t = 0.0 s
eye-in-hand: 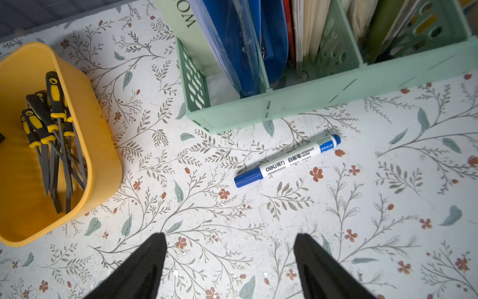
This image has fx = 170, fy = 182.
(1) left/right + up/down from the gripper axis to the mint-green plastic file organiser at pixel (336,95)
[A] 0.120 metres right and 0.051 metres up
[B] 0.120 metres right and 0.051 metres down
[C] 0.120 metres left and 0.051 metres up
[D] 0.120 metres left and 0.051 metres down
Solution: A
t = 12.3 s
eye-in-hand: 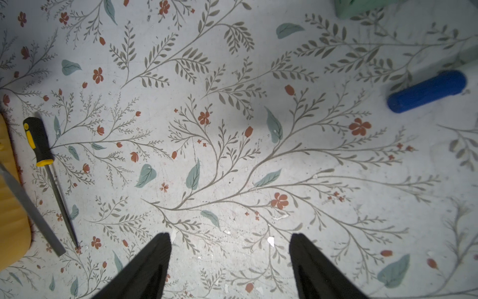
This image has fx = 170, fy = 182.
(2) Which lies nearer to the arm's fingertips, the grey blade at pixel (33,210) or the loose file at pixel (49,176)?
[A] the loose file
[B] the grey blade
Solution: A
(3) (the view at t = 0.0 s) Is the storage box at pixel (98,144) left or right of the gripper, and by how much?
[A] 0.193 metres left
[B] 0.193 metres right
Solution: A
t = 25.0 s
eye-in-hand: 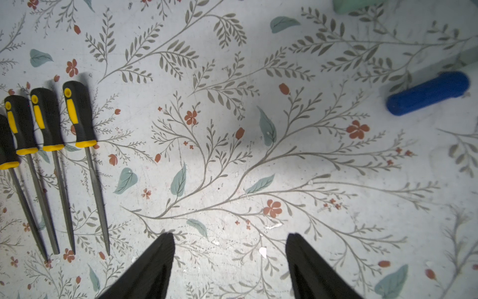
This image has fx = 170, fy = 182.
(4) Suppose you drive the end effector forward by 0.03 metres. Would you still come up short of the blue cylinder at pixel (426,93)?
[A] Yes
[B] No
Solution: A
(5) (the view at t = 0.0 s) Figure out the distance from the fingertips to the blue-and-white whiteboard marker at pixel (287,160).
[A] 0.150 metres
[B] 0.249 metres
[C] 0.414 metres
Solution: A
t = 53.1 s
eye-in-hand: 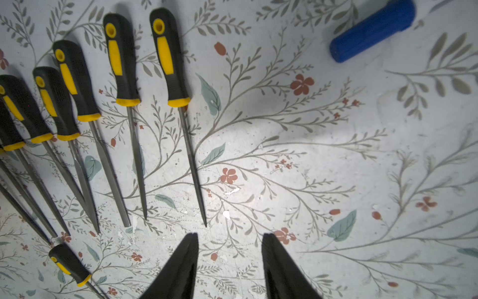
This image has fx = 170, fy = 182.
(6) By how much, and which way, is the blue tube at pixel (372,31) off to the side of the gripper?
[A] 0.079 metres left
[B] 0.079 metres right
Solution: B
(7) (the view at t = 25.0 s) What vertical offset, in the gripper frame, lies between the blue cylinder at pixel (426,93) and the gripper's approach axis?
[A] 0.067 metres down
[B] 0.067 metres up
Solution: B
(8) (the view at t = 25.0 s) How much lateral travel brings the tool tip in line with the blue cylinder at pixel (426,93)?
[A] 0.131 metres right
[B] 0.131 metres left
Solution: A
